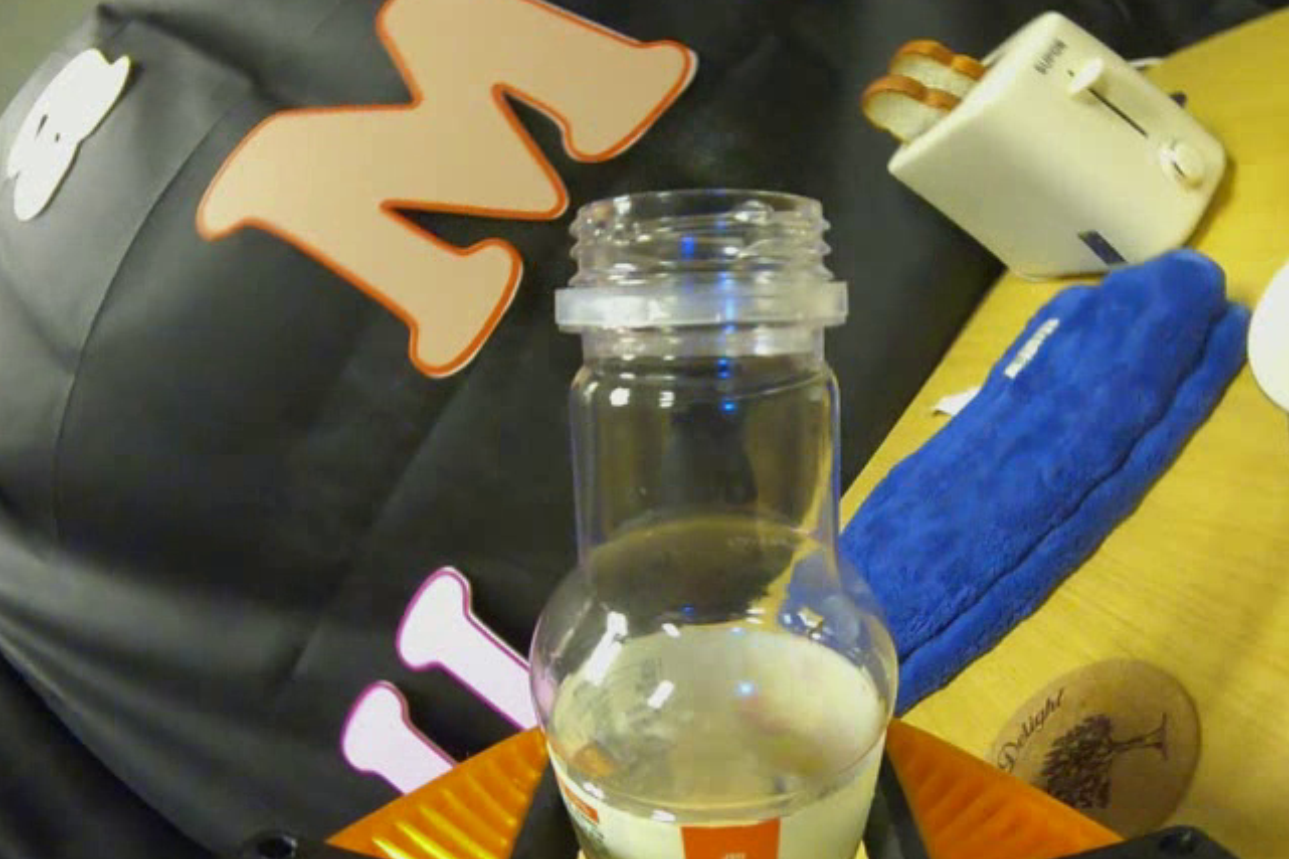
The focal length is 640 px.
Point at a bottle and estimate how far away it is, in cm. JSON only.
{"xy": [712, 652], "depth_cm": 8.2}
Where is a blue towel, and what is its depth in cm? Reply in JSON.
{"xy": [1088, 441], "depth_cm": 25.0}
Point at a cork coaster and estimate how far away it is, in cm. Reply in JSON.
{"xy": [1096, 737], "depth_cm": 18.0}
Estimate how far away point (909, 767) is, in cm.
10.8
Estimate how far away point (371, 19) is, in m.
0.380
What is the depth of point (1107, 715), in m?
0.183
